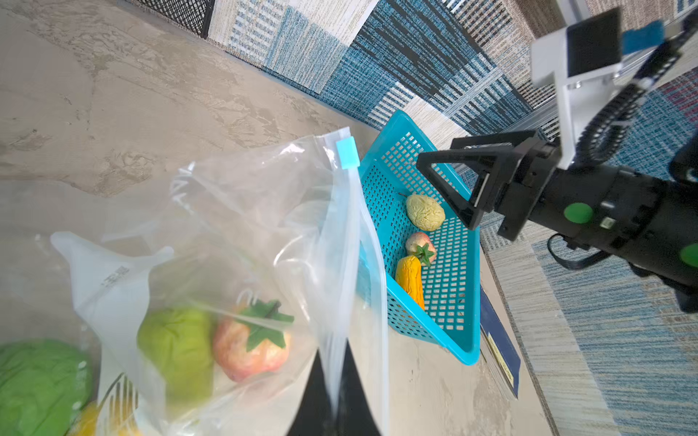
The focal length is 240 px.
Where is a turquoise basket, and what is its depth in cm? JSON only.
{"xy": [444, 302], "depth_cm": 39.7}
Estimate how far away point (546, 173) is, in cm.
18.1
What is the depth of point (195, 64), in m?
0.372
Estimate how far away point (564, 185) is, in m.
0.188
